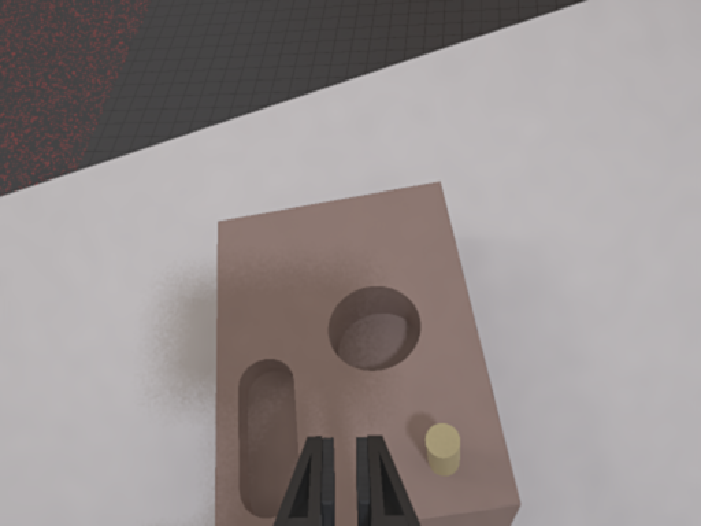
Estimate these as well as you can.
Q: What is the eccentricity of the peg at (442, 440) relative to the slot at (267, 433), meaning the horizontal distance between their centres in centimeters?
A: 5.2 cm.
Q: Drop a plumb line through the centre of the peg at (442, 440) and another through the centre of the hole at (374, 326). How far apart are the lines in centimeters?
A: 4.6 cm.
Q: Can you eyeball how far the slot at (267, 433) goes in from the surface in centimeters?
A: 1.0 cm.
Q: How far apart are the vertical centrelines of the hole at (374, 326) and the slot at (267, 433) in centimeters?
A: 4.6 cm.
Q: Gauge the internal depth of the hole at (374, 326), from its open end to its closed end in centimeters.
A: 2.0 cm.
